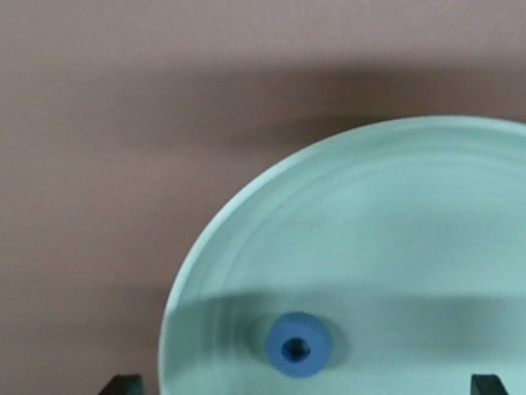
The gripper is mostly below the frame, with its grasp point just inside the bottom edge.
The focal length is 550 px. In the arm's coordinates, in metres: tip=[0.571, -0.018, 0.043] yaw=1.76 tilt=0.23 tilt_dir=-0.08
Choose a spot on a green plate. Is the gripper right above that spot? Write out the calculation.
Green plate: pixel (458, 248)
Spot straight below the gripper: (322, 308)
Error right in the image ≈ 0.049 m
Error up in the image ≈ 0.024 m
Image right, in the arm's axes = (cos(yaw), sin(yaw)) = (cos(1.76), sin(1.76)) = (-0.188, 0.982)
Image up, in the arm's axes = (-sin(yaw), cos(yaw)) = (-0.982, -0.188)
Move = error right * image right + error up * image up = 0.049 * (-0.188, 0.982) + 0.024 * (-0.982, -0.188) = (-0.033, 0.044) m
Target = tip + move = (0.571, -0.018) + (-0.033, 0.044) = (0.538, 0.026) m
Distance to move = sqrt((-0.033)^2 + 0.044^2) = 0.055 m
Lined up (within 0.02 m)? 0.055 >= 0.02, so no
